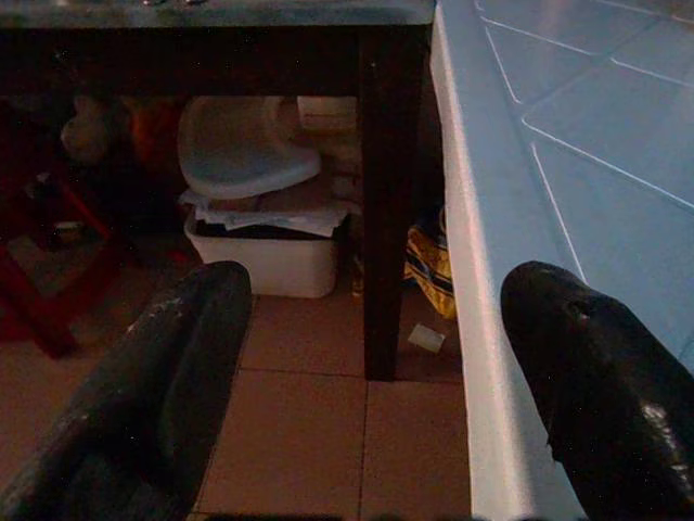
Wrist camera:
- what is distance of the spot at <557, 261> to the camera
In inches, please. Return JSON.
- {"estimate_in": 5.9}
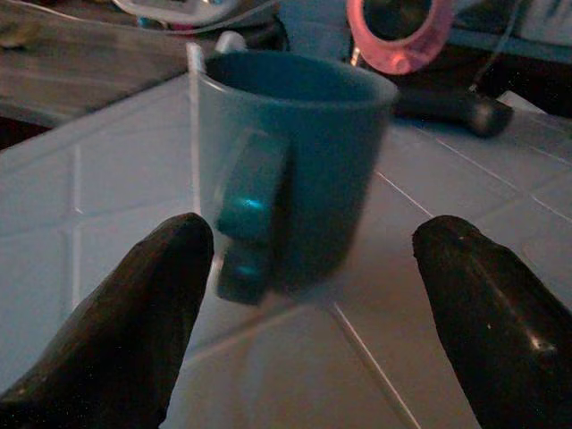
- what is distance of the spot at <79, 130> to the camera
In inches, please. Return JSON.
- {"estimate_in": 11.1}
